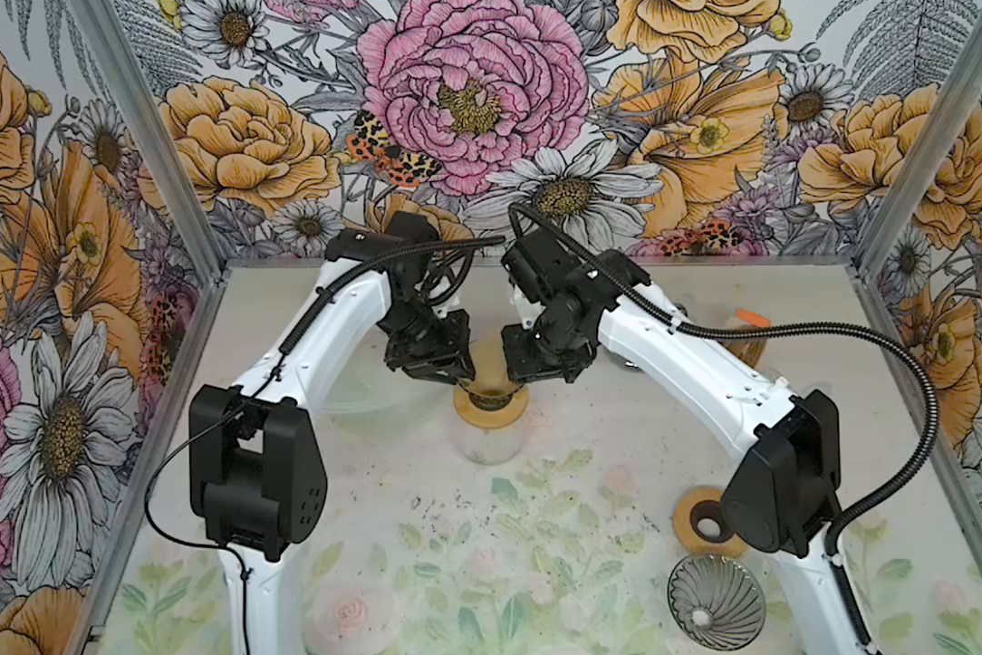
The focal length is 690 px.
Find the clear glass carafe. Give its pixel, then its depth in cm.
(487, 447), 100.5 cm
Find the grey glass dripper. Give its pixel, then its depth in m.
(716, 598), 0.829 m
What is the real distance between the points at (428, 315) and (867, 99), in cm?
76.4
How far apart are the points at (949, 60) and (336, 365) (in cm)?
98.0
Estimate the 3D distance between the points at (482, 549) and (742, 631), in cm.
32.9
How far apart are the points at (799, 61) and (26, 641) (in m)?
1.25
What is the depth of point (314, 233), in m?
1.25
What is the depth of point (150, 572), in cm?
88.1
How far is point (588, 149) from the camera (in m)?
1.11
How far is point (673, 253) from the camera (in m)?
1.30
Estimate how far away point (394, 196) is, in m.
1.18
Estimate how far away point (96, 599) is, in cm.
90.6
